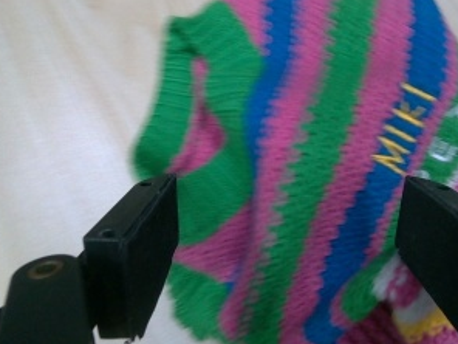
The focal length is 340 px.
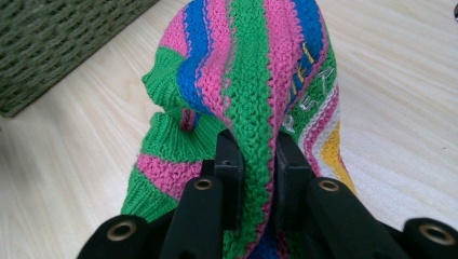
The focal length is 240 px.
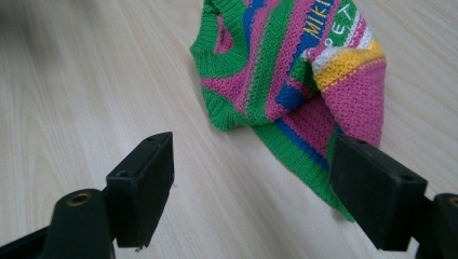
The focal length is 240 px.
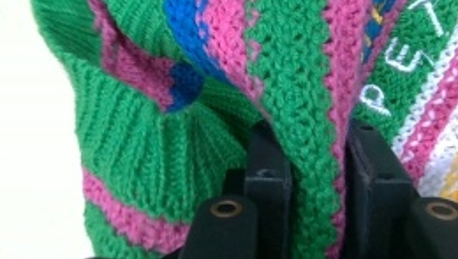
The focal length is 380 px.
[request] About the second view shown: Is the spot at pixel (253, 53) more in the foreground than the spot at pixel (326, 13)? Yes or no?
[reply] Yes.
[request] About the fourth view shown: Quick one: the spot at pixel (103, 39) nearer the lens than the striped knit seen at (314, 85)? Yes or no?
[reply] No.
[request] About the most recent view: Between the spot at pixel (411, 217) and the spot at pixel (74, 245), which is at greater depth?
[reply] The spot at pixel (74, 245).
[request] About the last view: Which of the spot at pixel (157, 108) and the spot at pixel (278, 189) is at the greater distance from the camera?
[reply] The spot at pixel (157, 108).
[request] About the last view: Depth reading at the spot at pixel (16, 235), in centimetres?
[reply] ~13.2 centimetres.
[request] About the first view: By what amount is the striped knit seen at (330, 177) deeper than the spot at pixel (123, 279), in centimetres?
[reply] ~4.8 centimetres.
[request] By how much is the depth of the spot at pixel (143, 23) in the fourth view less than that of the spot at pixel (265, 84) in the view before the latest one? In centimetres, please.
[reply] 5.5 centimetres.
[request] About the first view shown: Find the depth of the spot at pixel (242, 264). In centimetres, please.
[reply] ~10.7 centimetres.
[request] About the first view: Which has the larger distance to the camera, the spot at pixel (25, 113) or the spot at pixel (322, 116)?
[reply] The spot at pixel (25, 113).
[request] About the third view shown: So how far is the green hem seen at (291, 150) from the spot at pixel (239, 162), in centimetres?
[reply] ~4.0 centimetres.
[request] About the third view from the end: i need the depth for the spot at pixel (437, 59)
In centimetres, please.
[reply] ~18.9 centimetres.
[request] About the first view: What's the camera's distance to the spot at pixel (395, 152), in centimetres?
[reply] ~11.6 centimetres.
